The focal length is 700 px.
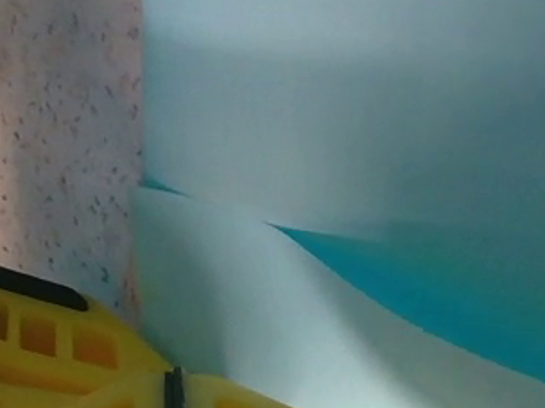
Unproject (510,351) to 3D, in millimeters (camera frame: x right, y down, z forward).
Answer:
(32, 20, 103)

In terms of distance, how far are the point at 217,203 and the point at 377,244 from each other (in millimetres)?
34

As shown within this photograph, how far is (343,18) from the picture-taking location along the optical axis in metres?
0.11

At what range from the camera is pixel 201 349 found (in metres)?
0.14

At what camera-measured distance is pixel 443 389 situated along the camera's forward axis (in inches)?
4.36

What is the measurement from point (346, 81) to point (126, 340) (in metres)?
0.07

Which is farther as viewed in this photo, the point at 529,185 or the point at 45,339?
the point at 45,339

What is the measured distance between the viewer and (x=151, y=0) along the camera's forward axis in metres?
0.13

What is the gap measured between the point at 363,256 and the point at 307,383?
2.8 centimetres

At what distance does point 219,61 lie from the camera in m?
0.13

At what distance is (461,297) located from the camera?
0.10 metres

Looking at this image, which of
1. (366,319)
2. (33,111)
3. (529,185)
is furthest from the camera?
(33,111)

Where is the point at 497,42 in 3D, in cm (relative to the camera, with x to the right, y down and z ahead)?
(2.9, -2.1, 9.4)

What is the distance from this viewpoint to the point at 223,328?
0.14 m

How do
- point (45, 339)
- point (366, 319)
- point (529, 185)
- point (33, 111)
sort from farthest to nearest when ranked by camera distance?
1. point (33, 111)
2. point (45, 339)
3. point (366, 319)
4. point (529, 185)

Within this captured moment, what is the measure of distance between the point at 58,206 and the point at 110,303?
0.093 feet

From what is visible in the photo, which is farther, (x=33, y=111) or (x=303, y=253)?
(x=33, y=111)

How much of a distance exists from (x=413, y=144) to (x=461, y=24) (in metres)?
0.02

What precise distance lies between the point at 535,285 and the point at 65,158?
110mm

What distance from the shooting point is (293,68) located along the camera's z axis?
0.12m

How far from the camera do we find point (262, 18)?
0.12m

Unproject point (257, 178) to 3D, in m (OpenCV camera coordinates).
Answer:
(-0.003, -0.005, 0.126)

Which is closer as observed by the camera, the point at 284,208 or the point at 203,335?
the point at 284,208
